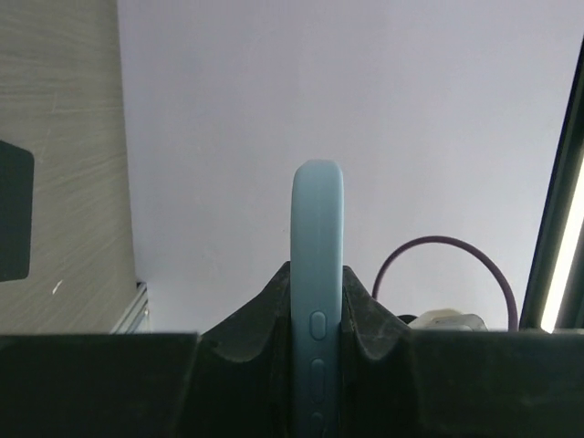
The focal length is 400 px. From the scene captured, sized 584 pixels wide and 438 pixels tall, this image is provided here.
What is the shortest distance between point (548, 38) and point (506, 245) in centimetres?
46.4

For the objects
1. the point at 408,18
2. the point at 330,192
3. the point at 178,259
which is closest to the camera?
the point at 330,192

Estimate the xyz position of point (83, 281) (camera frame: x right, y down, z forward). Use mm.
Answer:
(-317, 96, 624)

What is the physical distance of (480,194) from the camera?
0.88 metres

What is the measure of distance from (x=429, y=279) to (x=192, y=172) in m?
0.60

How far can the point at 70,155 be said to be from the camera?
57.3cm

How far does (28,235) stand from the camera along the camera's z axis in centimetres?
47.0

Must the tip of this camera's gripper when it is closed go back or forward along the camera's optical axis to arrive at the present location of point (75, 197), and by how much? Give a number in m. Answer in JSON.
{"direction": "forward", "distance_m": 0.442}

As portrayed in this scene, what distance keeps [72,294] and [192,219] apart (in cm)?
31.4

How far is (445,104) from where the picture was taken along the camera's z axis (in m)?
0.81

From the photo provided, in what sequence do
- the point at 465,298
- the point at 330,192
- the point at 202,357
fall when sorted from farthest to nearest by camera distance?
the point at 465,298 → the point at 330,192 → the point at 202,357

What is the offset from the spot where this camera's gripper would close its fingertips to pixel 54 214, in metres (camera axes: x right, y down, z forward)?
(-0.317, -0.024, 0.387)

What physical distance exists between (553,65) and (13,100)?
3.119 ft

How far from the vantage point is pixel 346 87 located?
0.80 m

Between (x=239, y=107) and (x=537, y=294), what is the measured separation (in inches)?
104.24

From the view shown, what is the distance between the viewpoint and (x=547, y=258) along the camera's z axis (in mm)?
2491

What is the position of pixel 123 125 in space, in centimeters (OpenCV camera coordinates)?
(-31.5, -17.6, 76.5)

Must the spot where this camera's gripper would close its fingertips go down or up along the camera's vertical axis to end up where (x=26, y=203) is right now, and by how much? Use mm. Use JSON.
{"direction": "up", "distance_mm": 36}

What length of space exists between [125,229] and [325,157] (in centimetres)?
42.5

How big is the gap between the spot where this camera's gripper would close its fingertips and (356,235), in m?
0.76

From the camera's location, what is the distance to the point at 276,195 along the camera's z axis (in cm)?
86.0

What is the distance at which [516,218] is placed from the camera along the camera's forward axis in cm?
89.7

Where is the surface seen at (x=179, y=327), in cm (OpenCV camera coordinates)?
(-26.3, 25.5, 94.7)

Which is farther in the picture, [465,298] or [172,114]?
[465,298]

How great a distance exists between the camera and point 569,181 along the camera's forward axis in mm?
2301

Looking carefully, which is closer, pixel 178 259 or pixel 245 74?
pixel 245 74

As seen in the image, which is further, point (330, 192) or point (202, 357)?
point (330, 192)
